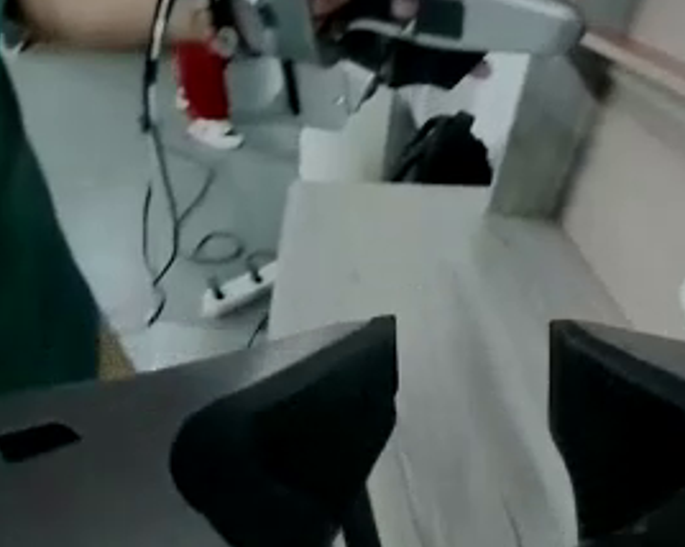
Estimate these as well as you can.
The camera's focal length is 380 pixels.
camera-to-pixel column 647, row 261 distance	383 mm
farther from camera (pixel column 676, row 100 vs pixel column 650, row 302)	pixel column 650, row 302
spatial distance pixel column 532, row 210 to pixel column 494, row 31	516 mm
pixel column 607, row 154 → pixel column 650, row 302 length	209 mm
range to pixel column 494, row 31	124 mm
